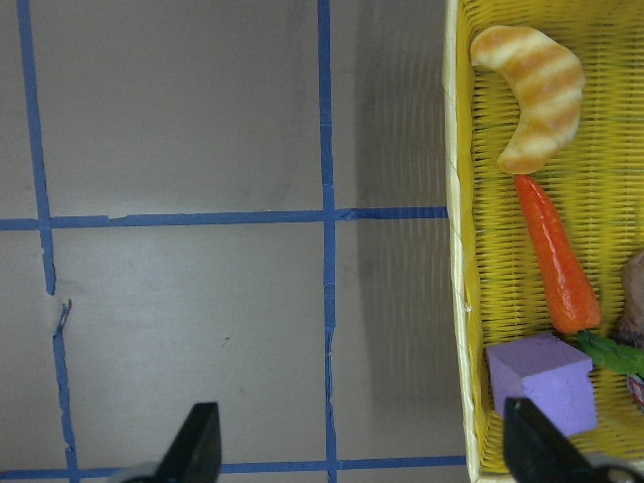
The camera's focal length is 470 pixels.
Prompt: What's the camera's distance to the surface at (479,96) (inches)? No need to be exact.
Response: 15in.

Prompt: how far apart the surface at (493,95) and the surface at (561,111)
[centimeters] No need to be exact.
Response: 6cm.

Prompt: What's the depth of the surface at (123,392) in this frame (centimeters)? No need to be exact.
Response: 43cm.

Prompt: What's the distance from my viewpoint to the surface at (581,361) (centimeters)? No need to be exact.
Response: 36cm.

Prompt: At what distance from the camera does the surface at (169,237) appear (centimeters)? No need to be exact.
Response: 40cm.

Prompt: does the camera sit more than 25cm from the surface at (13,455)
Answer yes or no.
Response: Yes.

